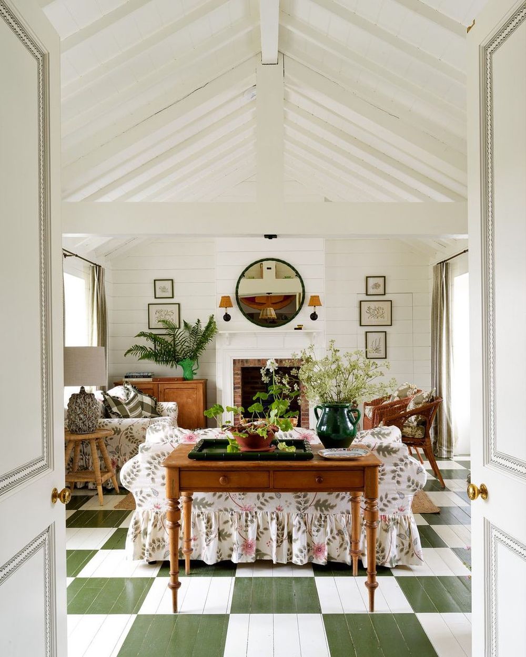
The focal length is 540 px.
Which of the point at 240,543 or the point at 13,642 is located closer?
the point at 13,642

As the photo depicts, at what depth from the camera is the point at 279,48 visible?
4340 mm

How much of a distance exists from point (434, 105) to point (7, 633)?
4.06 m

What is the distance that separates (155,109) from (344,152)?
2.08m

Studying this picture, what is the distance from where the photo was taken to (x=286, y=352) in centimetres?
771

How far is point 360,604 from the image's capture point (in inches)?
113

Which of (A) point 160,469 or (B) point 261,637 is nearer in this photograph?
(B) point 261,637

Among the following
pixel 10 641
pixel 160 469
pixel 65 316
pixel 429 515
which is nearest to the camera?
pixel 10 641

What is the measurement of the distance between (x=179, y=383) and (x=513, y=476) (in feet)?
20.1

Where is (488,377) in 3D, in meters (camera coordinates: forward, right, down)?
(1.65, 0.70, 0.15)

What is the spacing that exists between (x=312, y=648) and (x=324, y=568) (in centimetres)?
88

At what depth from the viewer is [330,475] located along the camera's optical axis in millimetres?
2797

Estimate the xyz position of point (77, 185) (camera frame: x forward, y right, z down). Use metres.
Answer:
(4.71, -1.63, -1.26)

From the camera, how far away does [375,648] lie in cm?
247

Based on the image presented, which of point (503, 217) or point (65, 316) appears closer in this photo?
point (503, 217)

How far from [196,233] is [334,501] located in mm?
2359

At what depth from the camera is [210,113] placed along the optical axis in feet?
16.0

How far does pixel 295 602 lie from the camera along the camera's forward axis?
2.92m

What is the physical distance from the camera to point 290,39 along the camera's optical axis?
420 centimetres

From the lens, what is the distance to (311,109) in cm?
503

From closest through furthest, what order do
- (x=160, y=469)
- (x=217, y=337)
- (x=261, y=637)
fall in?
(x=261, y=637)
(x=160, y=469)
(x=217, y=337)

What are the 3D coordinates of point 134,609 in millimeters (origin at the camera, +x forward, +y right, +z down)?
(2854, -681, 1499)

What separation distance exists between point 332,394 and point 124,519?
2267 mm
